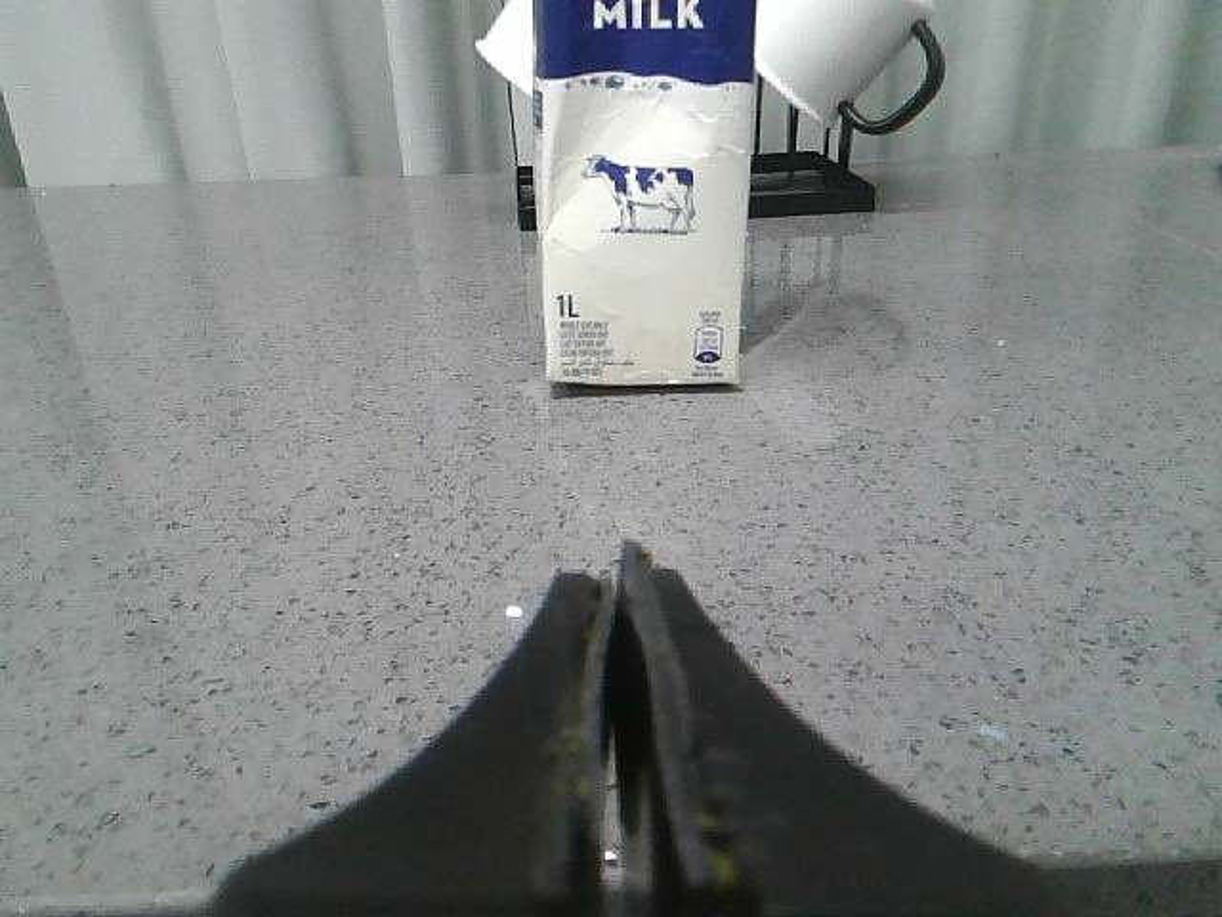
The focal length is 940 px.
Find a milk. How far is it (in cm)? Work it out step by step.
Position in the image: (642, 81)
Edges: (537, 192), (747, 192)
Size in the image = 747 - 537 = 210 px
Physical size ≈ 7.3 cm
Distance from the camera = focal length * physical size / size in the image = 940 * 7.3 / 210 = 32.7 cm
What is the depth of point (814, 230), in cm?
57.5
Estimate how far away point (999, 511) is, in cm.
28.2
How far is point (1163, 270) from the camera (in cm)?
48.5
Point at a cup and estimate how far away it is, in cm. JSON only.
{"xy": [821, 48], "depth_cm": 53.4}
